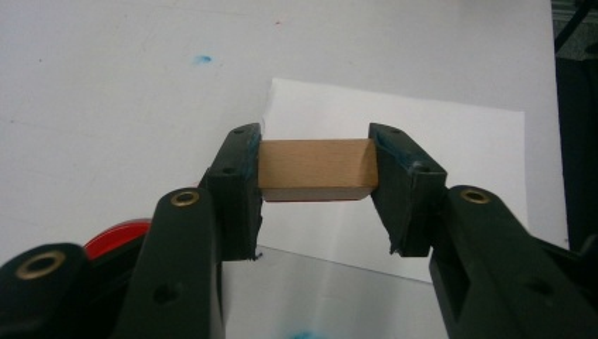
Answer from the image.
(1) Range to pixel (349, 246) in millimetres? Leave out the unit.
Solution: 158
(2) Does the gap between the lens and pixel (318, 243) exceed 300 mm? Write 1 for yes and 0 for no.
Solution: 0
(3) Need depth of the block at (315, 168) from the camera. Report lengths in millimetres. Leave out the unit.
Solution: 91
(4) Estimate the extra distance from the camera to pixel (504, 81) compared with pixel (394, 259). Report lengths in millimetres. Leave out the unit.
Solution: 34
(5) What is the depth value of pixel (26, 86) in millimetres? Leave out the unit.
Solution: 222
